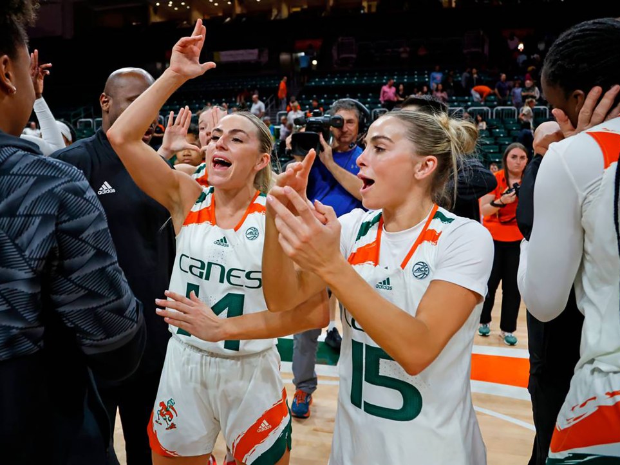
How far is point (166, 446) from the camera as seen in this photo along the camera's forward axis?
184 cm

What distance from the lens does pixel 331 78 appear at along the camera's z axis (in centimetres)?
1802

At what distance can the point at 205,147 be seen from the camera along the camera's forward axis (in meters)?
2.26

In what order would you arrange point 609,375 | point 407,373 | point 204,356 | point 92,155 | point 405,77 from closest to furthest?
point 609,375 < point 407,373 < point 204,356 < point 92,155 < point 405,77

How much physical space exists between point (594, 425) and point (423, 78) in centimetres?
1601

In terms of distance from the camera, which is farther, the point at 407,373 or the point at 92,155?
the point at 92,155

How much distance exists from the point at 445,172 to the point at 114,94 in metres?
1.49

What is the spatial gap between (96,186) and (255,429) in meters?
1.19

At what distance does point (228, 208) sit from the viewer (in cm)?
210

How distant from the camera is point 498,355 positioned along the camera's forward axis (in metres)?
4.25

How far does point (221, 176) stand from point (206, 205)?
0.13 m

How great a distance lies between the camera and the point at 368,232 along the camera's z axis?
1626mm

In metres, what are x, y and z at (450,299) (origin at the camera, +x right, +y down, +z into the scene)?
(0.36, 0.17, 1.33)

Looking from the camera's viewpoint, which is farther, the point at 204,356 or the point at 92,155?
the point at 92,155

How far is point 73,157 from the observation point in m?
2.21

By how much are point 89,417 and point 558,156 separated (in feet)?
3.75

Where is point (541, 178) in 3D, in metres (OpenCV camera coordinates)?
(0.52, -0.12, 1.16)

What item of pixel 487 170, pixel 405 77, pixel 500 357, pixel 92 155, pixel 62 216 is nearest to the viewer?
pixel 62 216

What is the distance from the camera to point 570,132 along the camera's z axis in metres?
1.42

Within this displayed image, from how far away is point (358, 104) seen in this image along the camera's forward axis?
348 centimetres

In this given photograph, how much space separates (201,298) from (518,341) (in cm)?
355

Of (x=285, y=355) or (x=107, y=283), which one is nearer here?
(x=107, y=283)

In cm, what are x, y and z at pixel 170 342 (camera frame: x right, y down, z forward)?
(-54, 43, 199)
